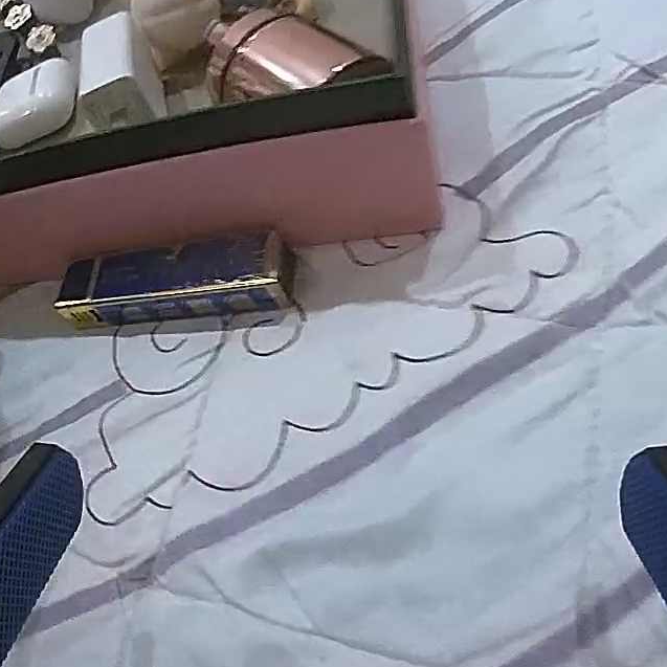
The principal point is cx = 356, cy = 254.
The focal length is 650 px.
**Please provide the camera-relative position of the rose-gold metal cylinder as an (x, y, z) triple in centimeters, using the convention x forward, y right, z down.**
18.8, -2.6, -6.5

